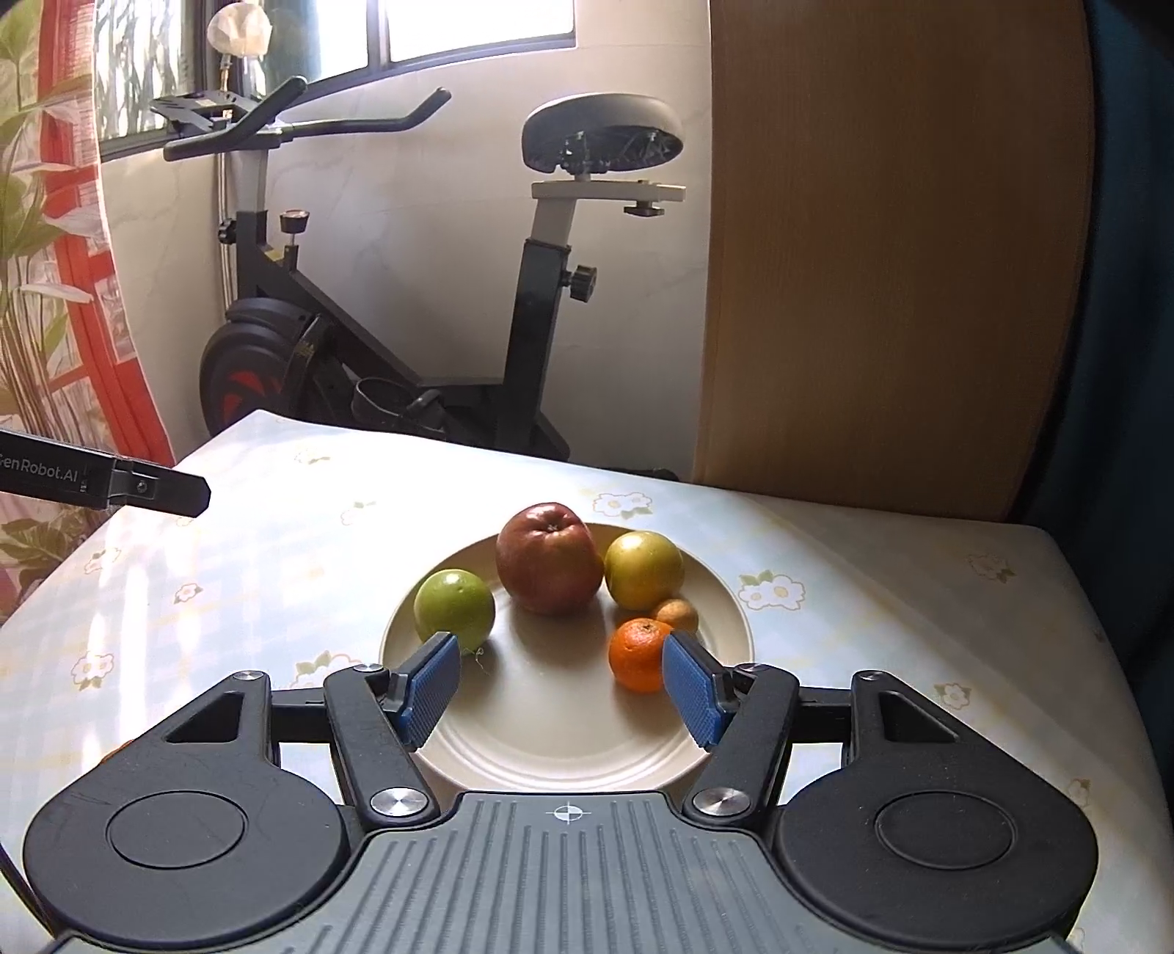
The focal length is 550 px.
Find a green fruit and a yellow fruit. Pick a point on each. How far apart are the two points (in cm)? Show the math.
Green fruit: pixel (454, 601), depth ≈ 27.7 cm
Yellow fruit: pixel (642, 564), depth ≈ 29.8 cm
Difference across the image ≈ 10.1 cm
Depth difference = 29.8 - 27.7 = 2.1 cm
Total distance = √(difference across the image² + depth difference²) = √(10.1² + 2.1²) = 10.3 cm
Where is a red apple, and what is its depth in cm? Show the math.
Pixel: (548, 558)
Edges: (526, 509), (569, 614)
Size in the image = √((569 - 526)² + (614 - 509)²) = 113 px
Real size ≈ 6.3 cm
Distance = focal length · real size / size in the image = 550 · 6.3 / 113 = 30.7 cm
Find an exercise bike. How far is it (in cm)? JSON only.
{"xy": [287, 352], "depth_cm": 88.8}
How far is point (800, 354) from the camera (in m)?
0.378
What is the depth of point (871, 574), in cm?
33.9
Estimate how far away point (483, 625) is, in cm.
28.4
